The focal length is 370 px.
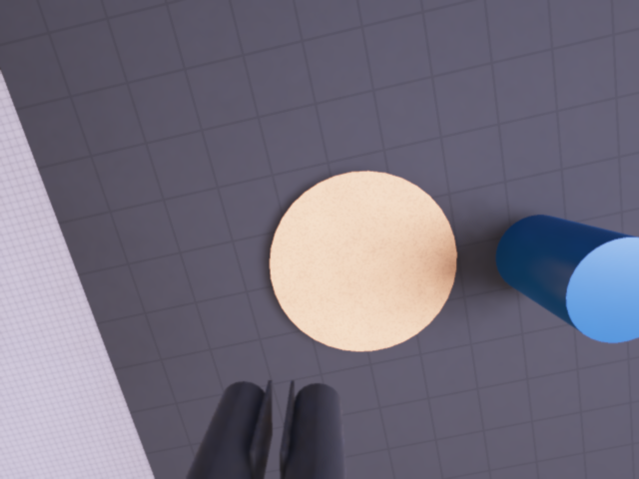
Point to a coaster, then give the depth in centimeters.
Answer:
[362,260], 18.9 centimeters

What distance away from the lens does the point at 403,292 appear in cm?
19.2

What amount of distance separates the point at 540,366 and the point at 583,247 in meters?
0.10

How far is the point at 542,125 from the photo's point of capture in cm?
17.9

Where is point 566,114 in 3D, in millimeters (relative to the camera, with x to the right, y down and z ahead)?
(119, -60, 178)

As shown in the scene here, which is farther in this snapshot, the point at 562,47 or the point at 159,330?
the point at 159,330

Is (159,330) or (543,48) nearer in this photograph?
(543,48)

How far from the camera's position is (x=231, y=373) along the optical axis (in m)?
0.21

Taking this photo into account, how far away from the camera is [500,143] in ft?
0.59

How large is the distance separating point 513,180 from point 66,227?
8.95 inches

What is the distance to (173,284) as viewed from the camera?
7.68 inches

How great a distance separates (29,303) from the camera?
110.2 cm

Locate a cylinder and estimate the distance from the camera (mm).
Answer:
(575, 273), 136 mm

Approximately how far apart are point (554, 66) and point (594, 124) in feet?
0.11

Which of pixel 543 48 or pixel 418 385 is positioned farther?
pixel 418 385

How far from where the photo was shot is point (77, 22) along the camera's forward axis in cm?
16.8

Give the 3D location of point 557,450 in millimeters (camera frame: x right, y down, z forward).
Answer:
(141, 125, 218)

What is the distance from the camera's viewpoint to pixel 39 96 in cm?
17.5

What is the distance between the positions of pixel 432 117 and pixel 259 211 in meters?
0.10
